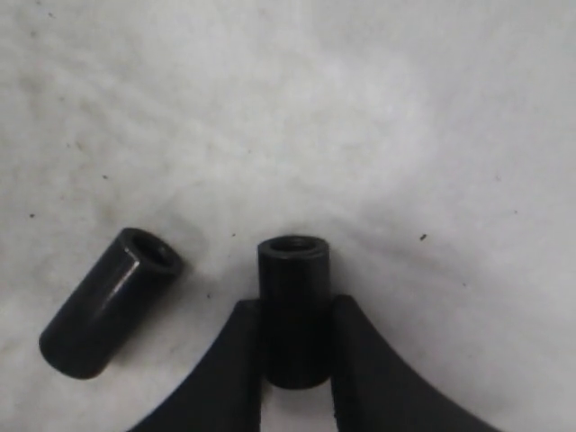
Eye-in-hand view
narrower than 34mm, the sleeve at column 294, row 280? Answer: Yes
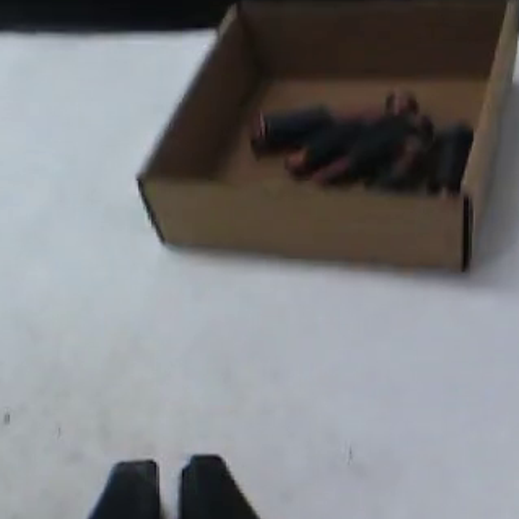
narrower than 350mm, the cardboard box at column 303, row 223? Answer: Yes
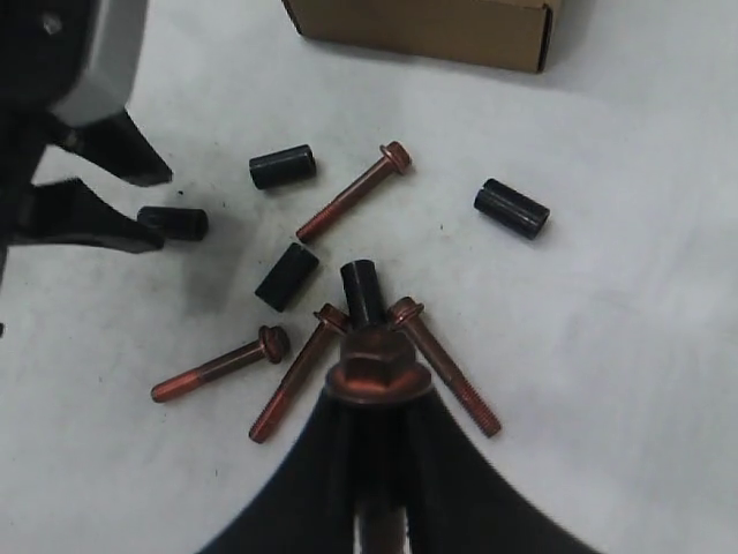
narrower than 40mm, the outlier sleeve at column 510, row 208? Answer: Yes
